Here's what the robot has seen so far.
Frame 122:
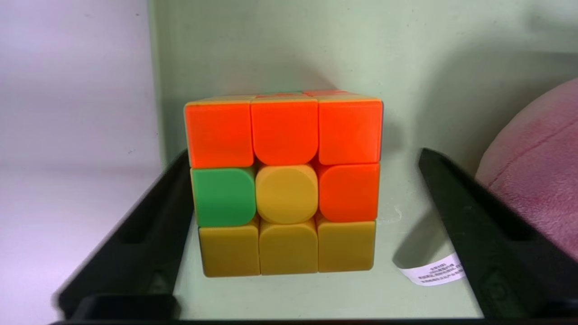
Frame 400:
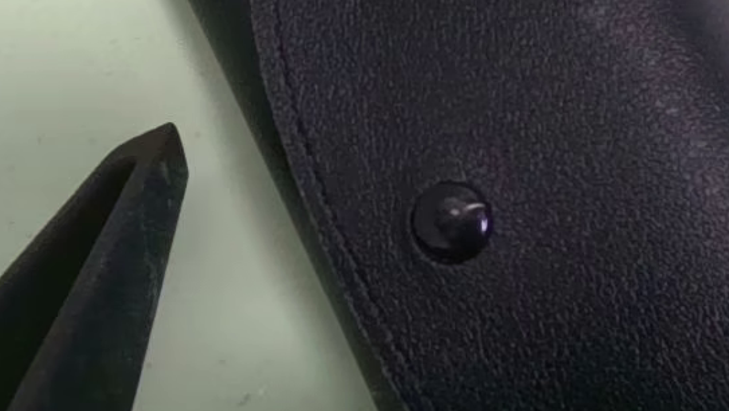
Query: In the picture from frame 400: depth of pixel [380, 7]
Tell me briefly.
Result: Pixel [380, 7] sits about 0.112 metres away.
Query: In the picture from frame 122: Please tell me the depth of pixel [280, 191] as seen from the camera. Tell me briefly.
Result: The camera is 0.087 metres from pixel [280, 191].
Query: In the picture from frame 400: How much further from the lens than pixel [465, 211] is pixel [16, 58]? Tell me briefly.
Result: 0.044 metres, approximately.
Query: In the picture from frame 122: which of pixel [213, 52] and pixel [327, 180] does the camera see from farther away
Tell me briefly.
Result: Pixel [213, 52], I'd say.
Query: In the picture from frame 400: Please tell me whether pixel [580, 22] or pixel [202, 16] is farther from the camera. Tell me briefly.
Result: Pixel [202, 16] sits farther back.
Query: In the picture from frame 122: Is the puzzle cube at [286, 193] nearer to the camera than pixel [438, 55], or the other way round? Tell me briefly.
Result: The puzzle cube at [286, 193], by the look of it.
